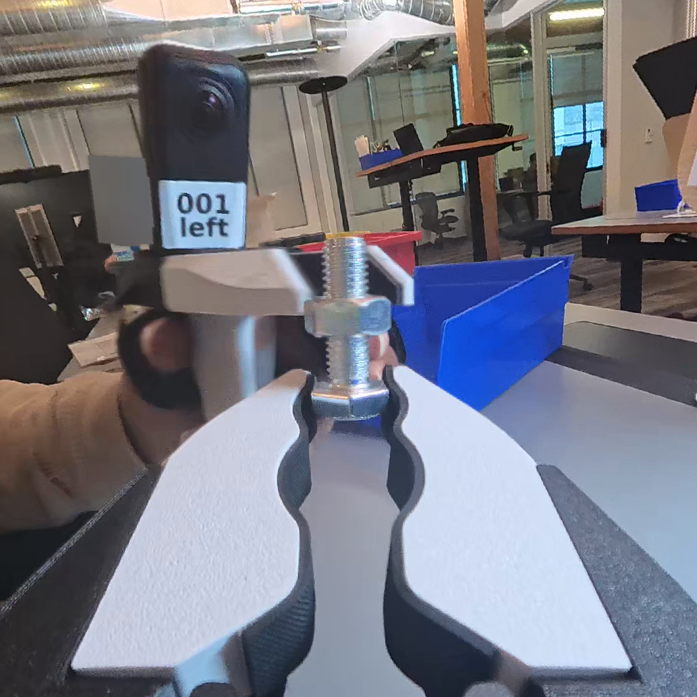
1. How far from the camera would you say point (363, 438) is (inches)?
About 18.3 in.
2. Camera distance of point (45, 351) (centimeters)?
About 124.6 cm.
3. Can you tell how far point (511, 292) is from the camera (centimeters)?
About 48.9 cm.
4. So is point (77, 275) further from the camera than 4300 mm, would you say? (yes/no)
No.
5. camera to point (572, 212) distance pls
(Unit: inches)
About 164.2 in.
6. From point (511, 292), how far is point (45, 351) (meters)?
About 1.141 m.
